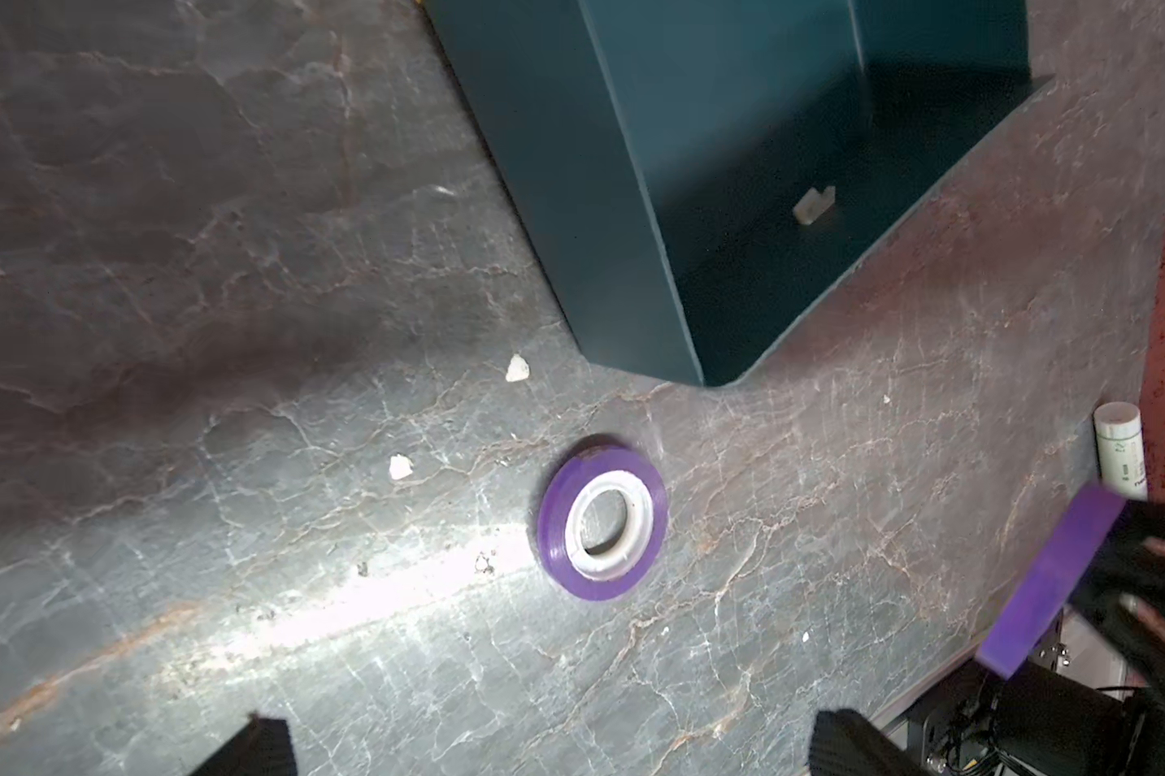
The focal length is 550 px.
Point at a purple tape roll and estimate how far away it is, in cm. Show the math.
Pixel: (605, 469)
Edges: (568, 590), (636, 454)
Apparent span = √((636 − 568)² + (590 − 454)²) = 152 px
Physical span ≈ 5.3 cm
Distance = focal length × physical span / apparent span = 550 × 5.3 / 152 = 19.2 cm
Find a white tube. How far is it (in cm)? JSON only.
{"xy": [1120, 442], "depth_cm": 42.7}
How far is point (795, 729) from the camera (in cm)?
29.8
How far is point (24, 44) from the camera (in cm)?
11.6
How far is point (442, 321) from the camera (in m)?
0.17
